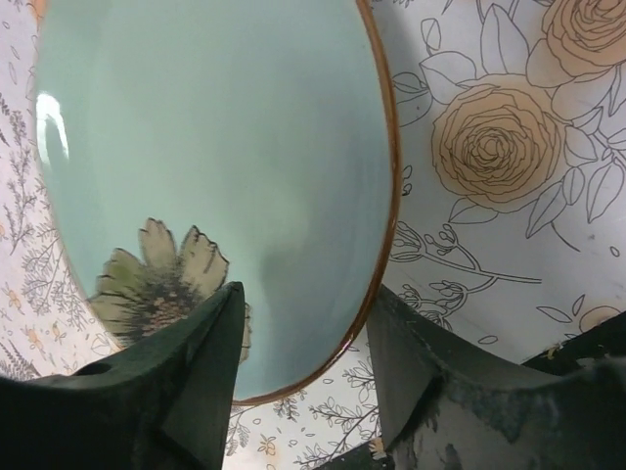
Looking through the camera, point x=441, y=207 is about 15 centimeters away.
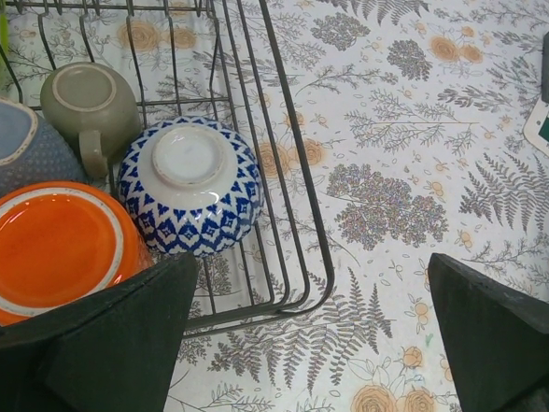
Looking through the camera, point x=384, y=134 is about 42 centimeters away.
